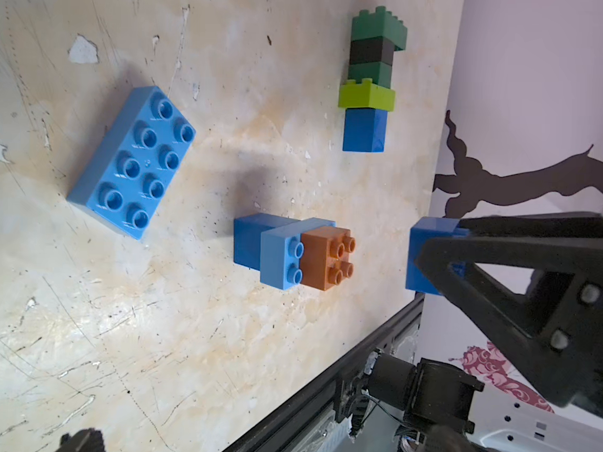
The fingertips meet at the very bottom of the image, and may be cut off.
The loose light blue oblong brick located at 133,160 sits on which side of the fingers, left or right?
left

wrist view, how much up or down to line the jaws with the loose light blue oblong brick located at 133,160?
up: 5.0 centimeters

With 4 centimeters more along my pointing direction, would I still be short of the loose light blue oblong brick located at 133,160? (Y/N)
Y

